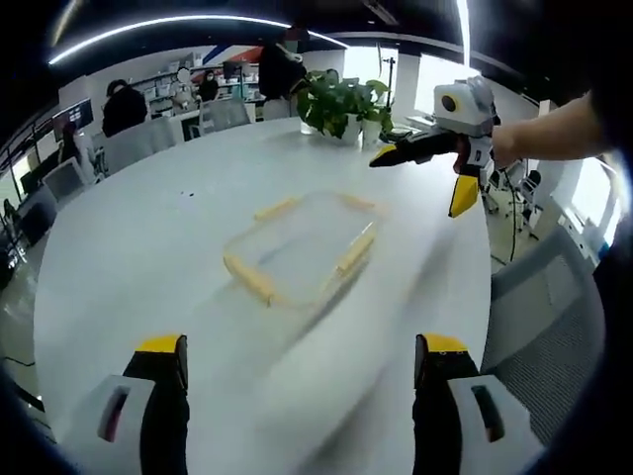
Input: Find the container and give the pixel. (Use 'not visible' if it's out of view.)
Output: (302, 255)
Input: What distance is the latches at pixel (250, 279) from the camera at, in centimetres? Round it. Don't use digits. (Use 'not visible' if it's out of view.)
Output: seventeen centimetres
